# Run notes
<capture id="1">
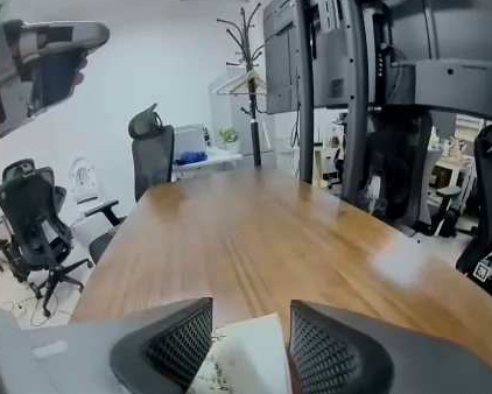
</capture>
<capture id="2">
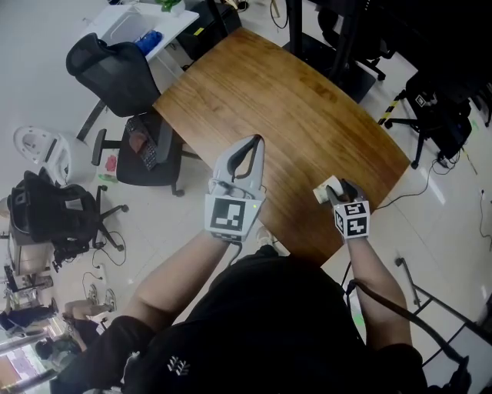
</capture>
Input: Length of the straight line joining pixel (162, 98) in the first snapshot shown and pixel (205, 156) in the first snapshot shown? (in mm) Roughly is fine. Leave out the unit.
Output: 1276
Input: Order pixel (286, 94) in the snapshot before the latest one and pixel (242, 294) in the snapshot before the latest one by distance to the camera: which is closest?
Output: pixel (242, 294) in the snapshot before the latest one
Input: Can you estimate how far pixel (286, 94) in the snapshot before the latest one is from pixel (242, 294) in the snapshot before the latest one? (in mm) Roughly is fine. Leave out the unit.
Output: 824
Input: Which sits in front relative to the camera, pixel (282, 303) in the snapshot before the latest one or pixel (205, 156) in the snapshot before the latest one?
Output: pixel (282, 303) in the snapshot before the latest one
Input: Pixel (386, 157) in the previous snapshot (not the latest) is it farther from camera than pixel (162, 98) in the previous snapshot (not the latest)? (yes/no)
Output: No
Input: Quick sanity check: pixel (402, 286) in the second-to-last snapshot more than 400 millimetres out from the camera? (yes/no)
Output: No
